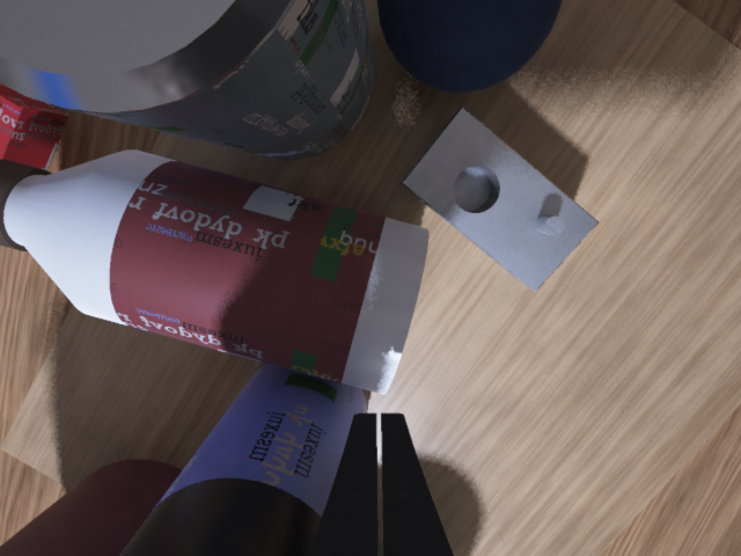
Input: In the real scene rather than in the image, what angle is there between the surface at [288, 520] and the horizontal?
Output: ~90 deg.
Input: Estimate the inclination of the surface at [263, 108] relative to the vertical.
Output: ~0 deg.
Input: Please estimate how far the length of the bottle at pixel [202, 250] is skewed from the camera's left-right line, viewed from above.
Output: ~15 deg.
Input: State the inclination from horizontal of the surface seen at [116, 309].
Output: ~36 deg.
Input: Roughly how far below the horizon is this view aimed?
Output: ~78 deg.
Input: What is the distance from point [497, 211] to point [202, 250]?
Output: ~10 cm.
